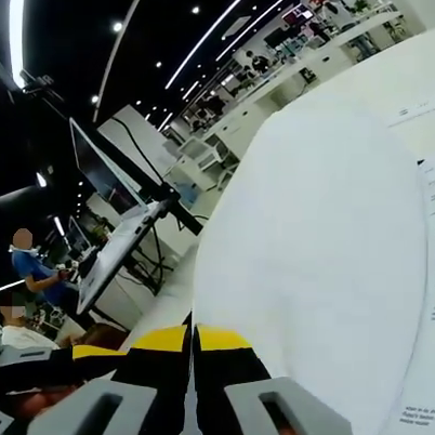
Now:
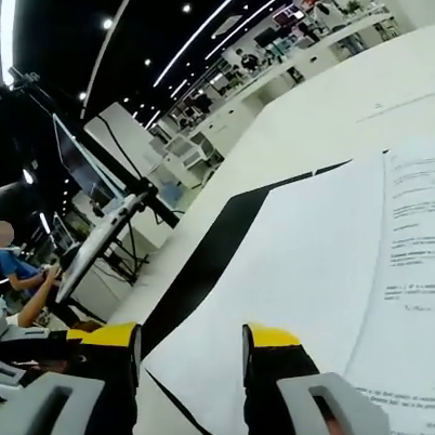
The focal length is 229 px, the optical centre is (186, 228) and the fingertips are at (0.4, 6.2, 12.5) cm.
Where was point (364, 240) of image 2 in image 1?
[404, 257]
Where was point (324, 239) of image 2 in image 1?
[361, 253]
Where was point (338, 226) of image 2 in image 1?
[374, 240]
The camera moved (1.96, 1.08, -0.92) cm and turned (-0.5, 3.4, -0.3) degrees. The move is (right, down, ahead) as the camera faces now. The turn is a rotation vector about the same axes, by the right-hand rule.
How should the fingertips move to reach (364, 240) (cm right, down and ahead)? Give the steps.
Same point in image 1: (404, 257)
Lens distortion: too large to triangulate
Estimated depth ≈ 14.2 cm
Right of the camera ≈ 14.1 cm
Down from the camera ≈ 1.0 cm
Offset = (right, down, depth) − fingertips = (14.1, 1.0, 14.2) − (0.4, 6.2, 12.5) = (13.7, -5.2, 1.7) cm
Is that point where the fingertips would close? no
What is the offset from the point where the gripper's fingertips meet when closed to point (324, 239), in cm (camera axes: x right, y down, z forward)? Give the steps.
Same point in image 1: (361, 253)
Lens distortion: too large to triangulate
Estimated depth ≈ 18.2 cm
Right of the camera ≈ 12.5 cm
Down from the camera ≈ 1.0 cm
Offset = (right, down, depth) − fingertips = (12.5, 1.0, 18.2) − (0.4, 6.2, 12.5) = (12.1, -5.2, 5.7) cm
Is that point where the fingertips would close? no
